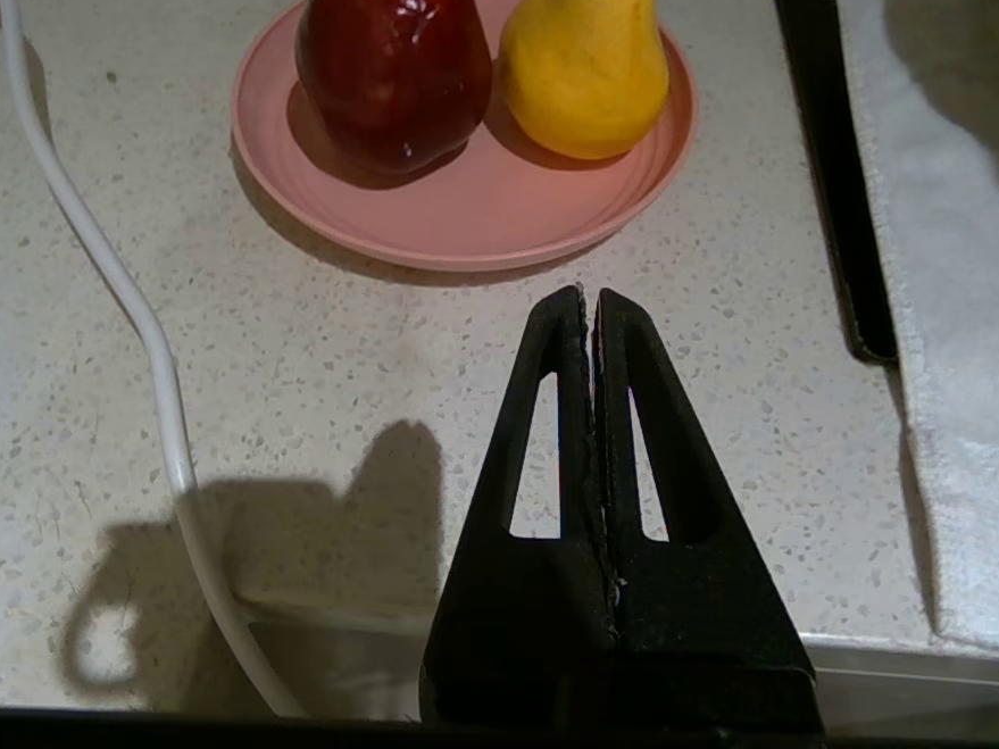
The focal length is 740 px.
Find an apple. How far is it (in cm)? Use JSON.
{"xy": [393, 57], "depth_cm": 26.3}
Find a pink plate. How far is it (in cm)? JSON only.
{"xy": [514, 205], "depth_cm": 32.4}
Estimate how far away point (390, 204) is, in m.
0.321
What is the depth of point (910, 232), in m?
0.309
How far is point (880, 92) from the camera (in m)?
0.344
